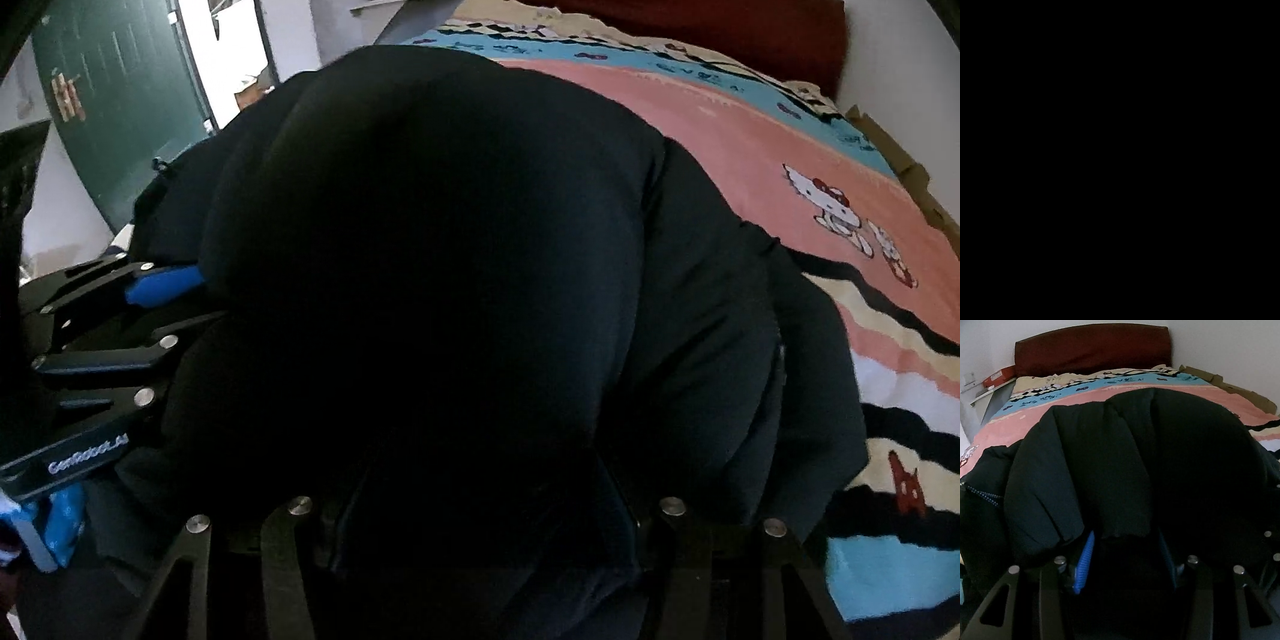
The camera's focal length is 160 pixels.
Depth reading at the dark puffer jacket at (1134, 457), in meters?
0.120 m
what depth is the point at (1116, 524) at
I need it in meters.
0.113 m
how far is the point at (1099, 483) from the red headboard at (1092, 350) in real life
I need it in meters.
1.482 m
